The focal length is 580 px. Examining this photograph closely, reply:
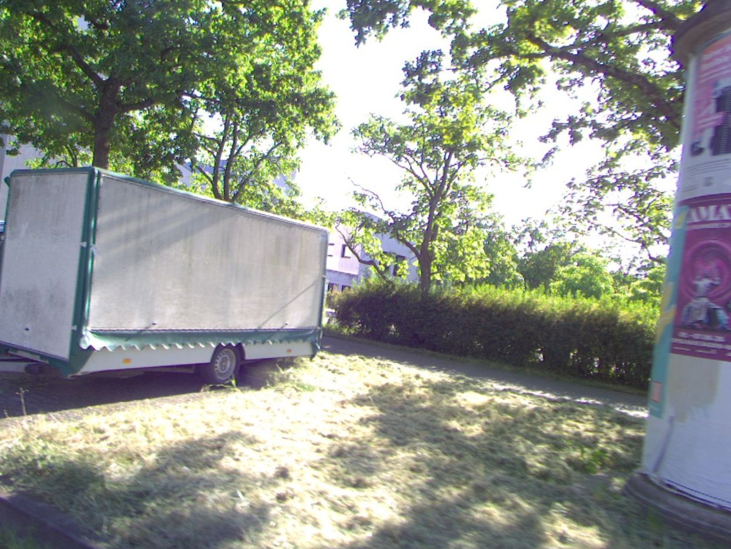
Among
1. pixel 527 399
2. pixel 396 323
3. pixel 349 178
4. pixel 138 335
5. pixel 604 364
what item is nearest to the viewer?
pixel 138 335

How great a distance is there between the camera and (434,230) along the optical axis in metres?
18.9

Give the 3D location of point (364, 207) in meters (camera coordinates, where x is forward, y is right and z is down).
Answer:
(19.75, -0.08, -2.17)

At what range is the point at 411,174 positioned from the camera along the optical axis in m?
17.2

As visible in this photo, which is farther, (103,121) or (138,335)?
(103,121)

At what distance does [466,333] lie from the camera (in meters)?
16.5

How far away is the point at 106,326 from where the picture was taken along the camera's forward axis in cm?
560

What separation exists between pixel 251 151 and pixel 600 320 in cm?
1334

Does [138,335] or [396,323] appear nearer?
[138,335]

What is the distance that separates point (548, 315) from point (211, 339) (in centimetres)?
1082

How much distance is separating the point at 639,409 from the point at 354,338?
8339 millimetres

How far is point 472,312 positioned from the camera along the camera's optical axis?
53.4 feet

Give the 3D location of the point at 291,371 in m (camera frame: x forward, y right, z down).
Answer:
(8.05, -1.04, 1.30)

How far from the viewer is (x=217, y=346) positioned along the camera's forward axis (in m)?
7.05

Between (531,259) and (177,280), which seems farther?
(531,259)

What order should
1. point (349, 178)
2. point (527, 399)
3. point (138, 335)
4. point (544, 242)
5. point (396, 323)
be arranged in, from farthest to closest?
point (544, 242), point (349, 178), point (396, 323), point (527, 399), point (138, 335)

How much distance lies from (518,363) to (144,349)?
11.9 meters

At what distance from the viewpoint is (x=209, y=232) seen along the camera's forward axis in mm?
6762

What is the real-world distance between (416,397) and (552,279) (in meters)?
59.9

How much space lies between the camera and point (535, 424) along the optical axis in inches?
309

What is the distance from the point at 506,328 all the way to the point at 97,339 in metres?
12.7

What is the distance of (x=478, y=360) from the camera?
1583 cm

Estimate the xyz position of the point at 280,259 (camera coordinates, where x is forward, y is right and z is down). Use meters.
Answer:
(8.02, -1.19, -0.19)
